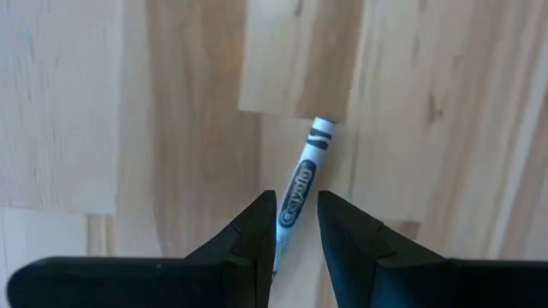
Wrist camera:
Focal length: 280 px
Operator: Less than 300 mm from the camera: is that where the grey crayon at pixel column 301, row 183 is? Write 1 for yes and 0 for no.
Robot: 1
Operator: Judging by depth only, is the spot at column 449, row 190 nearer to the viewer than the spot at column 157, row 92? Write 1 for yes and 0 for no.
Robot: 0
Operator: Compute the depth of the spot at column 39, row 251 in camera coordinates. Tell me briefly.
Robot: Looks like 111 mm.
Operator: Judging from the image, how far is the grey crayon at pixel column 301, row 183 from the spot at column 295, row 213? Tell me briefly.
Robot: Roughly 13 mm in a straight line.
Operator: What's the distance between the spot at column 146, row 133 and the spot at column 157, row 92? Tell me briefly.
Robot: Approximately 16 mm.
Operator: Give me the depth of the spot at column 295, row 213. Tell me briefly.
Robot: Maybe 115 mm.
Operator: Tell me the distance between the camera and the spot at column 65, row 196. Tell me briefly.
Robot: Around 108 mm.
